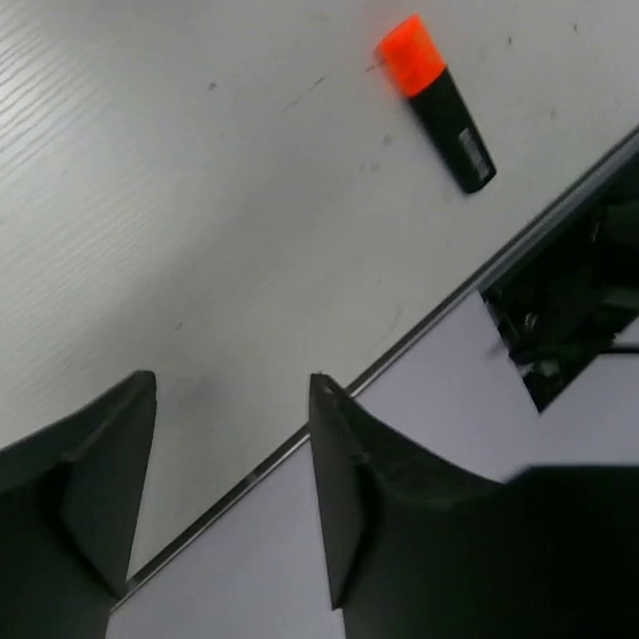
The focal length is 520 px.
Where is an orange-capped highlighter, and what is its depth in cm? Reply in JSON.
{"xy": [417, 67], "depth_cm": 27.8}
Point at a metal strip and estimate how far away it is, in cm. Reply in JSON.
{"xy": [601, 173], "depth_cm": 35.3}
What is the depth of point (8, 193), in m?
0.24
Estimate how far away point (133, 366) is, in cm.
28.1
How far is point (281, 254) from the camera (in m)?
0.29
